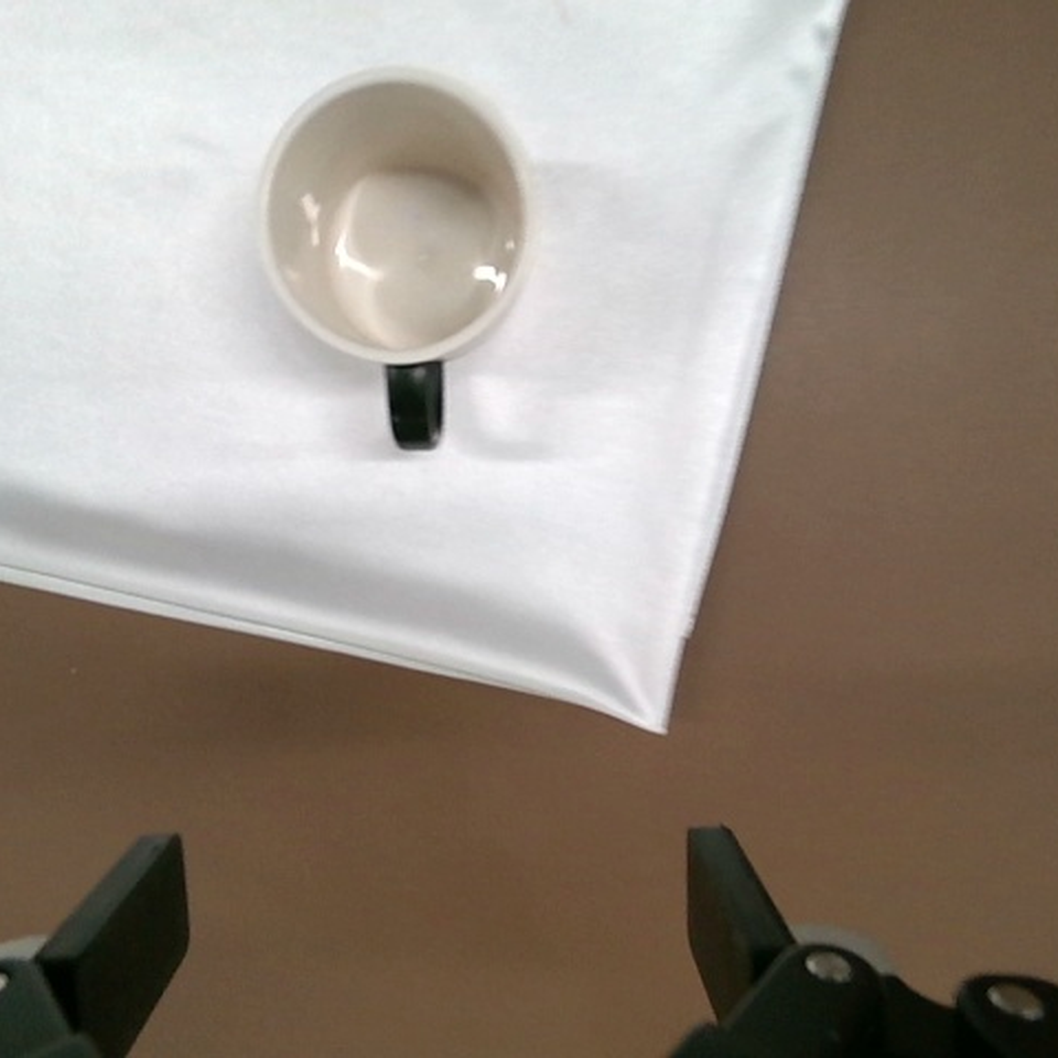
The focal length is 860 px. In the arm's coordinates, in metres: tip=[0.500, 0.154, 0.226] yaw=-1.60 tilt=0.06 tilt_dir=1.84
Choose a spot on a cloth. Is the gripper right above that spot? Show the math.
Cloth: at (56, 386)
Where the gripper would land: (494, 601)
Offset right in the picture ~ -0.194 m
Offset up in the picture ~ 0.096 m
Picture right, in the arm's axes = (cos(yaw), sin(yaw)) = (cos(-1.60), sin(-1.60)) = (-0.029, -1.000)
Picture up, in the arm's axes = (-sin(yaw), cos(yaw)) = (1.000, -0.029)
Move = offset right * picture right + offset up * picture up = -0.194 * (-0.029, -1.000) + 0.096 * (1.000, -0.029) = (0.102, 0.191) m
Goal = tip + move = (0.500, 0.154) + (0.102, 0.191) = (0.602, 0.345) m
Distance to move = sqrt(0.102**2 + 0.191**2) = 0.217 m
Lined up (within 0.02 m)? 0.217 >= 0.02, so no
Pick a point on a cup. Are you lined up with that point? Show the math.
Cup: at (393, 197)
Where the gripper would land: (494, 601)
Offset right in the picture ~ -0.042 m
Offset up in the picture ~ 0.174 m
Picture right, in the arm's axes = (cos(yaw), sin(yaw)) = (cos(-1.60), sin(-1.60)) = (-0.029, -1.000)
Picture up, in the arm's axes = (-sin(yaw), cos(yaw)) = (1.000, -0.029)
Move = offset right * picture right + offset up * picture up = -0.042 * (-0.029, -1.000) + 0.174 * (1.000, -0.029) = (0.175, 0.037) m
Goal = tip + move = (0.500, 0.154) + (0.175, 0.037) = (0.675, 0.191) m
Distance to move = sqrt(0.175**2 + 0.037**2) = 0.179 m
Lined up (within 0.02 m)? 0.179 >= 0.02, so no
